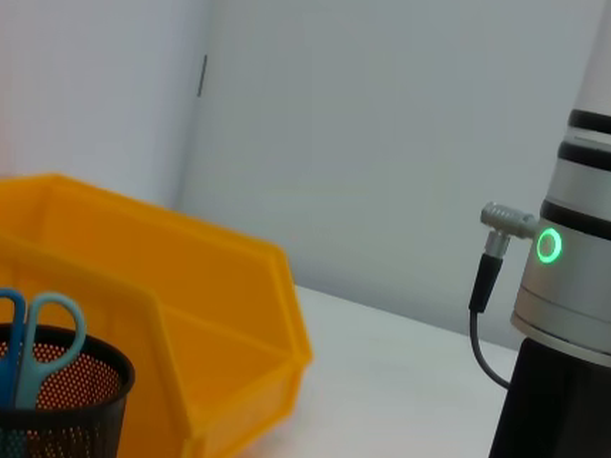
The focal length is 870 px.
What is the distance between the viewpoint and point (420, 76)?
0.840 metres

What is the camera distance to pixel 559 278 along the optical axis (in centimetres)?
33.2

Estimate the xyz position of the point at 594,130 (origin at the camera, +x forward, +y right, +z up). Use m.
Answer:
(0.324, 0.106, 0.036)

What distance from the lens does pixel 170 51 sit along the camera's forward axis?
81.4 cm

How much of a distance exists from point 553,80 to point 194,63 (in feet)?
1.144

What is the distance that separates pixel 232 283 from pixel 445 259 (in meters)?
0.372

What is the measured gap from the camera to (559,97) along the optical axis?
808mm

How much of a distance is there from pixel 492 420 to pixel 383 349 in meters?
0.125

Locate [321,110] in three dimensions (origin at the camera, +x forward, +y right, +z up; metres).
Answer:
(0.874, 0.016, 0.120)

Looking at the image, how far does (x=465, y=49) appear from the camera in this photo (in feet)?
2.702

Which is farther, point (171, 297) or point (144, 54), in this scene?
point (144, 54)

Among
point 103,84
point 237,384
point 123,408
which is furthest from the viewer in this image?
point 103,84

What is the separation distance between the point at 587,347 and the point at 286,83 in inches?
23.55

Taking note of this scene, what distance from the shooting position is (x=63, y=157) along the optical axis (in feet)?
2.184

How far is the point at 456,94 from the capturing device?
83.3 cm

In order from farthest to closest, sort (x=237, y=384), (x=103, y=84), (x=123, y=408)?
1. (x=103, y=84)
2. (x=237, y=384)
3. (x=123, y=408)

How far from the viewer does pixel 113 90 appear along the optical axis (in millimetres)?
718

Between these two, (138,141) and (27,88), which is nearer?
(27,88)

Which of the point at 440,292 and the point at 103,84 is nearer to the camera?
the point at 103,84

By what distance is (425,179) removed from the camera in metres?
0.854

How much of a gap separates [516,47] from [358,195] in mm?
205

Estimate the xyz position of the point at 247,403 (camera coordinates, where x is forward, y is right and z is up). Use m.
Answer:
(0.462, -0.031, -0.093)

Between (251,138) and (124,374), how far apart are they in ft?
1.851
